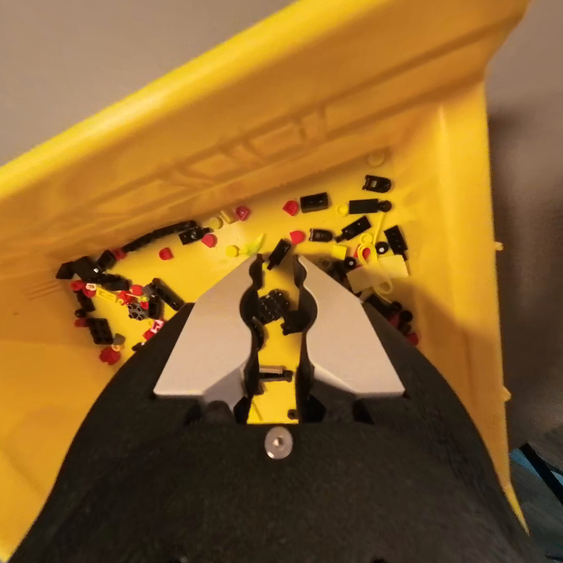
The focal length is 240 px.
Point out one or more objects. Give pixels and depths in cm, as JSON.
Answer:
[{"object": "black studded plate", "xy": [272, 308], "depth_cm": 16.5}, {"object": "yellow bin", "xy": [304, 100], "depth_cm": 6.0}]

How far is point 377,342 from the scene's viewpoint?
0.258 feet

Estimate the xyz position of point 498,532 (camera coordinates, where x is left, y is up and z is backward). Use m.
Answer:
(-0.038, -0.043, -0.041)

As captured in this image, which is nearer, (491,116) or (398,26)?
(398,26)

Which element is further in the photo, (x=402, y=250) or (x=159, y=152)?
(x=402, y=250)

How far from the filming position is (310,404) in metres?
0.18

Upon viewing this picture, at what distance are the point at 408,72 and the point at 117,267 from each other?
202 mm

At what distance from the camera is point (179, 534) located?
0.04 m

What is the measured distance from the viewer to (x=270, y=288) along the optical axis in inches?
6.48

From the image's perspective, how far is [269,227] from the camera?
0.15m

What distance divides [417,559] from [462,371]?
0.10 metres

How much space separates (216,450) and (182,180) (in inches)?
3.35

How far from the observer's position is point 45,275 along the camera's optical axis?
0.18m

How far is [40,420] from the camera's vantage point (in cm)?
16.7

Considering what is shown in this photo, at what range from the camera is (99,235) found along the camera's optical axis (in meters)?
0.13

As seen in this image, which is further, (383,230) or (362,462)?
(383,230)

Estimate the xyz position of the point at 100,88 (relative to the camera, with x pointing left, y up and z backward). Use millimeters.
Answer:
(110, 117, -144)

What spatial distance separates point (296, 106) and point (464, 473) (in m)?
0.09
